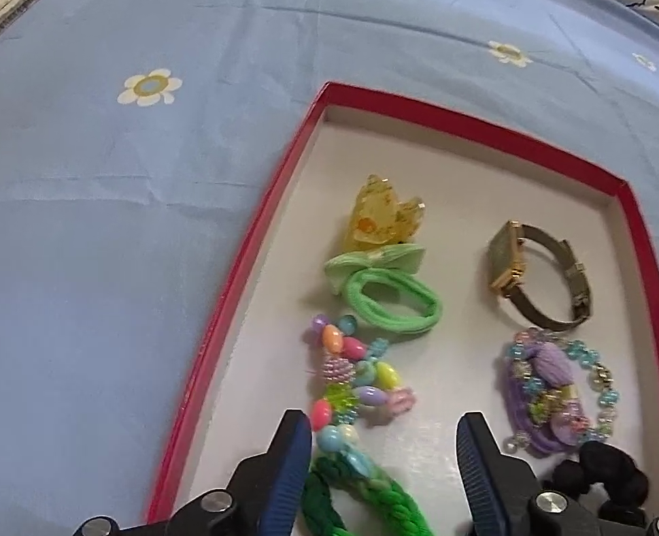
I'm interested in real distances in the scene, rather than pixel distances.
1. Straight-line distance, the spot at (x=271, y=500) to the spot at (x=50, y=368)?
about 5.1 in
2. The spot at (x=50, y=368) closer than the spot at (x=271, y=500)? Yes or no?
no
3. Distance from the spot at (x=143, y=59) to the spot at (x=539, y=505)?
about 13.8 in
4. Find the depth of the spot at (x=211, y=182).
about 8.4 in
